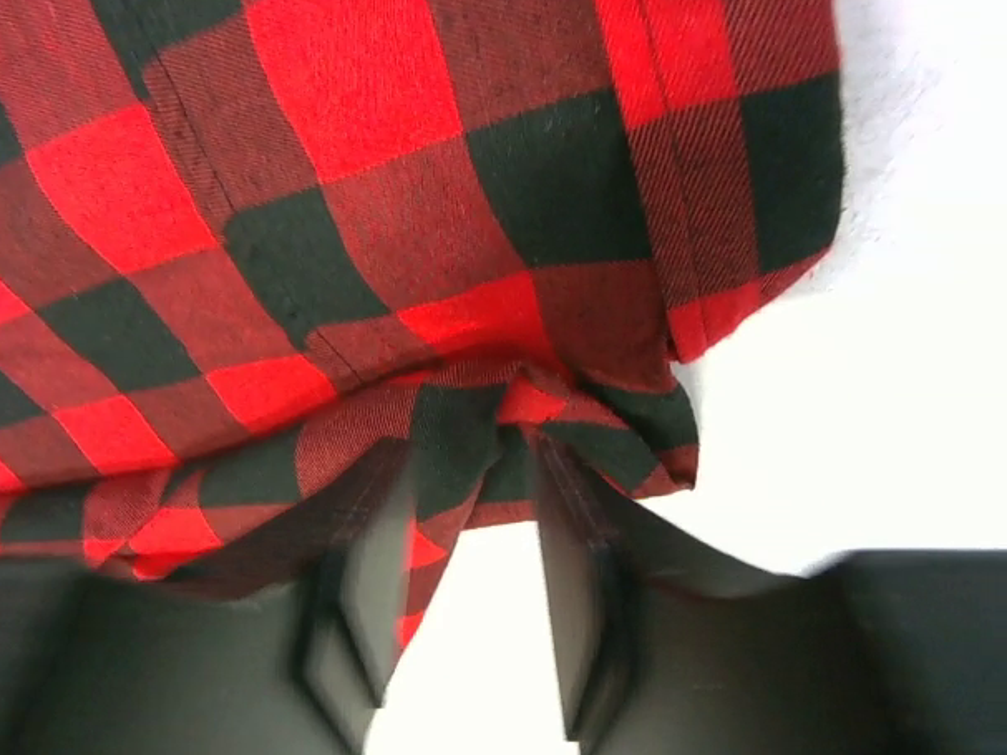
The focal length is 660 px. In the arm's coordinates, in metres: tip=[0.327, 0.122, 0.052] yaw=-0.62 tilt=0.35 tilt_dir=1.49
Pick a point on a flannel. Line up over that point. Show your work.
Flannel: pixel (282, 218)
Spot straight below the gripper: (478, 384)
Gap right in the picture ≈ -0.056 m
Gap up in the picture ≈ 0.035 m
Picture right, in the arm's axes = (cos(yaw), sin(yaw)) = (cos(-0.62), sin(-0.62)) = (0.814, -0.581)
Picture up, in the arm's axes = (-sin(yaw), cos(yaw)) = (0.581, 0.814)
Move = gap right * picture right + gap up * picture up = -0.056 * (0.814, -0.581) + 0.035 * (0.581, 0.814) = (-0.025, 0.061) m
Target = tip + move = (0.327, 0.122) + (-0.025, 0.061) = (0.302, 0.183) m
Length of the move = sqrt((-0.025)^2 + 0.061^2) = 0.066 m
Lined up already (within 0.02 m)? 0.066 >= 0.02, so no
